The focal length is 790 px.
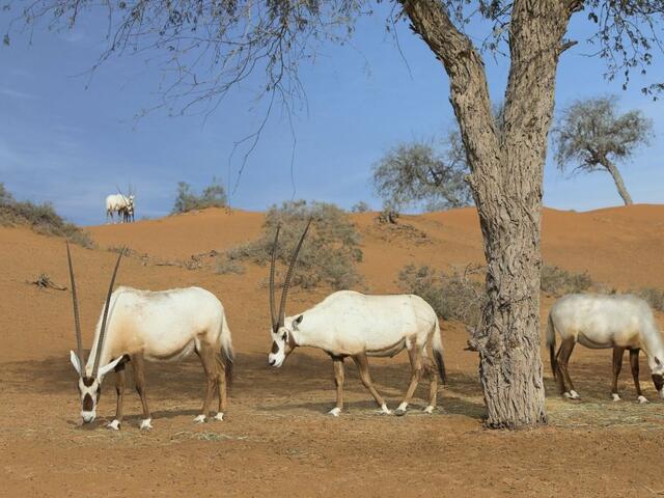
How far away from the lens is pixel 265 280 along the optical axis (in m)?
25.3

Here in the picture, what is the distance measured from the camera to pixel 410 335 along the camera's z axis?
10.8 meters

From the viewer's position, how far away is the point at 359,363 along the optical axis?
10.6 meters

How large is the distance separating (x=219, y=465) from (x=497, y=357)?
386 cm

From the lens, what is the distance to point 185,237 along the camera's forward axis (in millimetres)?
38281

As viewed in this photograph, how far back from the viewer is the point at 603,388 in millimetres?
13969

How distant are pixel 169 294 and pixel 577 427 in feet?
17.6

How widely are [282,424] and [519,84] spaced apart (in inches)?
207

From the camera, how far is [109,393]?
530 inches

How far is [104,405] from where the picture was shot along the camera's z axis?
12.1 metres

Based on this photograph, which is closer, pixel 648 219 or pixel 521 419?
pixel 521 419

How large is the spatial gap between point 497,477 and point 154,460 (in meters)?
3.33

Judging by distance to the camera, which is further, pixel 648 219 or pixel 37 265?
pixel 648 219

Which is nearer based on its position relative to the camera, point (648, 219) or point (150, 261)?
point (150, 261)

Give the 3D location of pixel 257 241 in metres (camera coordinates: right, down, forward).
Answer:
(-2.76, -0.29, 29.27)

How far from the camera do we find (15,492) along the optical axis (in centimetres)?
678

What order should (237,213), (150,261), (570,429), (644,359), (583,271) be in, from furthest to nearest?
(237,213) → (583,271) → (150,261) → (644,359) → (570,429)

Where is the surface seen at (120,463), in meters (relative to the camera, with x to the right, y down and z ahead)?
(-2.06, 2.09, 7.65)

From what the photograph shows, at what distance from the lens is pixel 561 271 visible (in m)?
30.6

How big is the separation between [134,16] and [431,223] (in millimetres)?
34740

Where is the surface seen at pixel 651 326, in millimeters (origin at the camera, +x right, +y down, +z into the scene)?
(4901, 1187, 12062)

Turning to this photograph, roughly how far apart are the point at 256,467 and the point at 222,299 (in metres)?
16.3

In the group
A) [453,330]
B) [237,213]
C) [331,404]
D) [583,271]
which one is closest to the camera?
[331,404]
